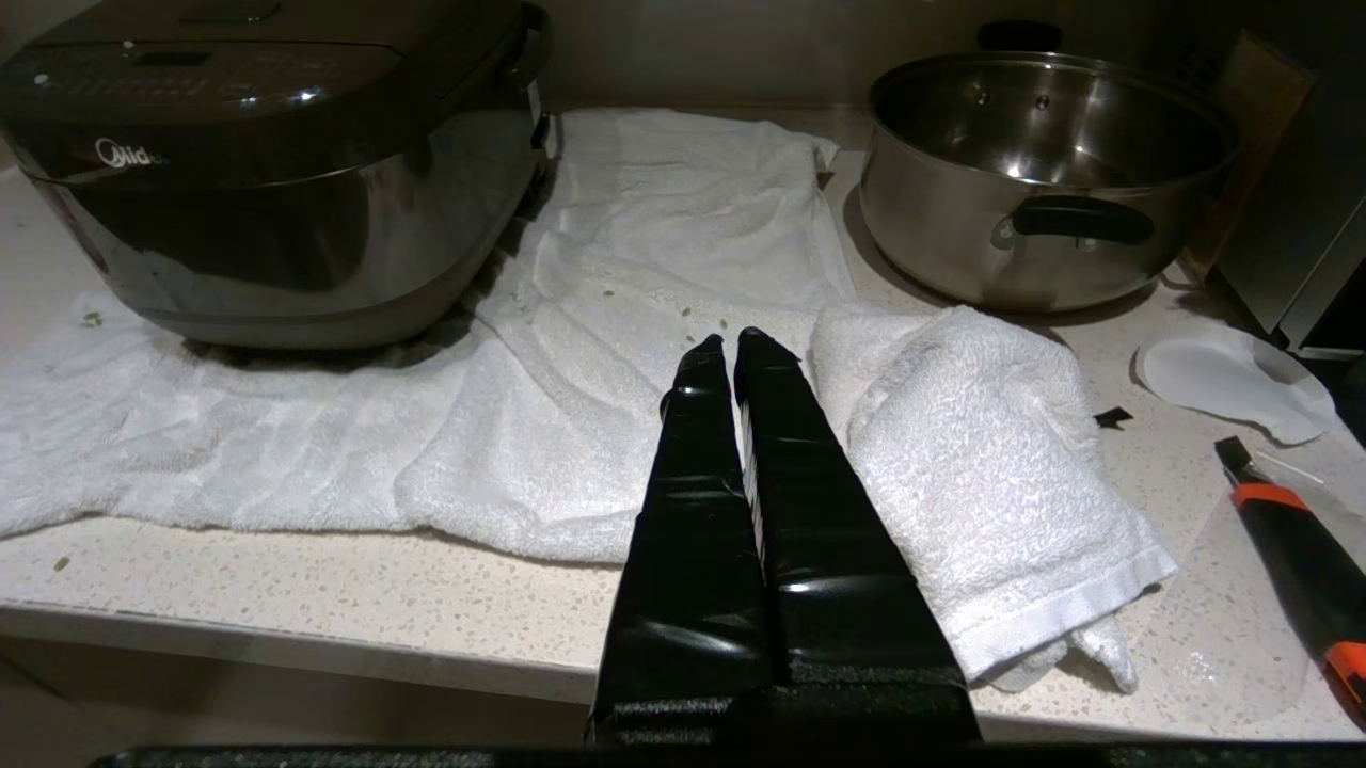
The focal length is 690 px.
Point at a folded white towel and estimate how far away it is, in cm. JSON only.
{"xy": [993, 469], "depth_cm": 32.0}
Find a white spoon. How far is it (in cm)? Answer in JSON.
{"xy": [1234, 378], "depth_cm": 45.3}
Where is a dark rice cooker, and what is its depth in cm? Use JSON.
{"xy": [266, 160], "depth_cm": 35.2}
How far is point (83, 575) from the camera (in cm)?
37.1
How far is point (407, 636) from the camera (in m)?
0.34
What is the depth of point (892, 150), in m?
0.48
